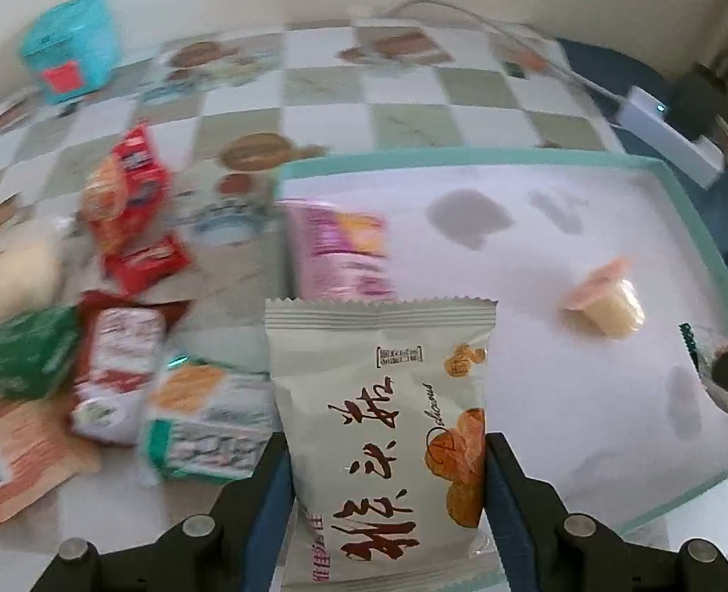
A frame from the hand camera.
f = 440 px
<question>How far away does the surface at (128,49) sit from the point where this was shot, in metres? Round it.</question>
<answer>0.37 metres.</answer>
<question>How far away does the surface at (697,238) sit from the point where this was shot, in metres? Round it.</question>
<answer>0.26 metres.</answer>
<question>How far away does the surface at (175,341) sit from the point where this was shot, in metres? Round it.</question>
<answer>0.22 metres.</answer>
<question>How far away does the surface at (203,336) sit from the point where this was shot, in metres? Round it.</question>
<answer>0.22 metres.</answer>
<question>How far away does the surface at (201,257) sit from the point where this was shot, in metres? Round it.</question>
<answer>0.25 metres.</answer>
